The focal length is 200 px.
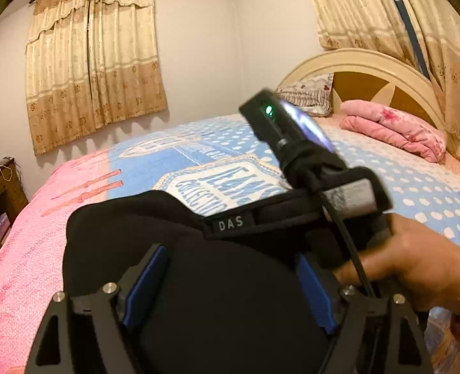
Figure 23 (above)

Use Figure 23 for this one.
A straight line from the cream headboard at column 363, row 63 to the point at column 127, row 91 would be 1882 mm long.
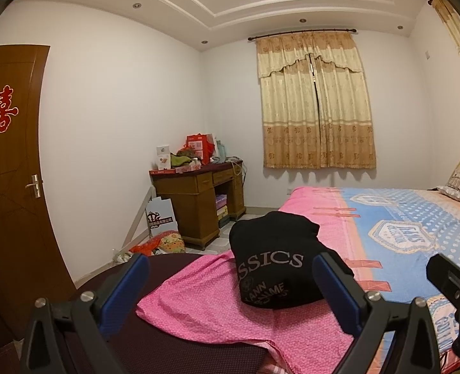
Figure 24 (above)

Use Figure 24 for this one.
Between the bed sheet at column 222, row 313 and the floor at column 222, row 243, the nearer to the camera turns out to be the bed sheet.
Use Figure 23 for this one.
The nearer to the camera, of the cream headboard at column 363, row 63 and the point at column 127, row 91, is the cream headboard at column 363, row 63.
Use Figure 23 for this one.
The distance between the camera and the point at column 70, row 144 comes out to 1347 mm.
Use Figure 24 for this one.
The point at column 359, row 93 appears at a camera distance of 1758 mm.
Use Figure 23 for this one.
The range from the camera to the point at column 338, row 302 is 62 mm.
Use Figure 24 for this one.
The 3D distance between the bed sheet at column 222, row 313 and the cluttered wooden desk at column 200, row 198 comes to 1417 mm.
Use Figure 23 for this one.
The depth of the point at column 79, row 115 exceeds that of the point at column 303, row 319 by 1203 mm.
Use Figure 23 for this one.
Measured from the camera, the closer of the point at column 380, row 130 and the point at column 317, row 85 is the point at column 380, row 130.
